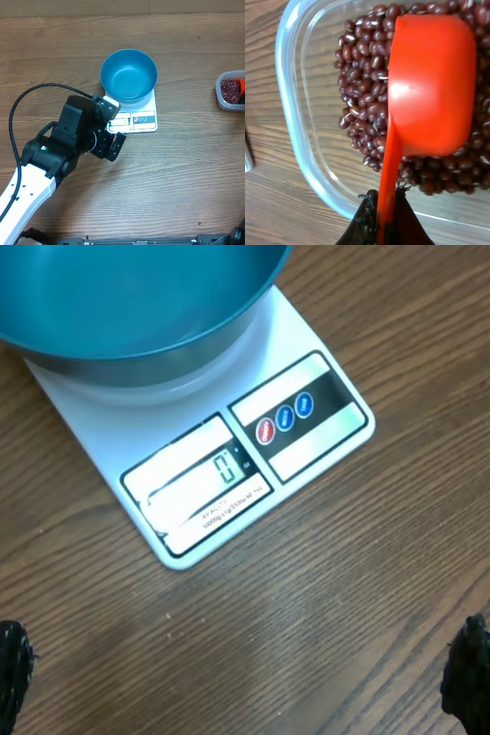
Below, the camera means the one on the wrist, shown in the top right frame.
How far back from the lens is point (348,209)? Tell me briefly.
From the lens, point (348,209) is about 11.5 centimetres away.

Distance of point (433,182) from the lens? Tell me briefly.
The distance between the lens and point (433,182) is 11.2 centimetres.

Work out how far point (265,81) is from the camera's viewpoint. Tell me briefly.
From the lens, point (265,81) is about 24.3 centimetres away.

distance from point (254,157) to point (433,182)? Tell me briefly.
The Euclidean distance from point (254,157) to point (433,182) measures 25.8 centimetres.

